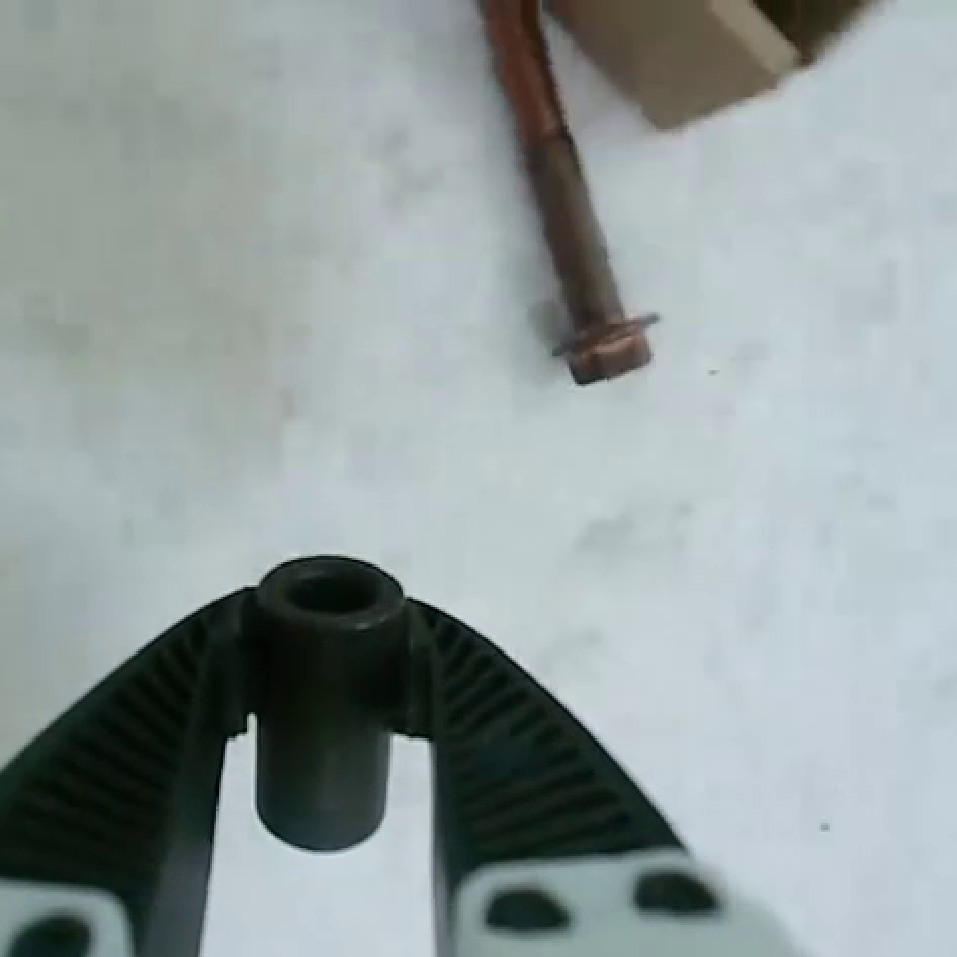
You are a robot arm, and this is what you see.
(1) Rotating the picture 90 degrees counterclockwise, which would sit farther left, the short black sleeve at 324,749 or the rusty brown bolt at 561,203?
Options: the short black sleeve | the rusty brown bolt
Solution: the rusty brown bolt
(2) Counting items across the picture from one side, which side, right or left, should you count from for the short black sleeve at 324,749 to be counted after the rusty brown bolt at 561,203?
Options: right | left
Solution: right
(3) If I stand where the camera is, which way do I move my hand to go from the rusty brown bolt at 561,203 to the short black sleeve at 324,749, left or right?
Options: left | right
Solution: left
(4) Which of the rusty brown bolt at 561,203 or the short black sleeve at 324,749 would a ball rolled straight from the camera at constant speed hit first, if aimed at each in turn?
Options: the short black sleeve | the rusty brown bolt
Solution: the short black sleeve
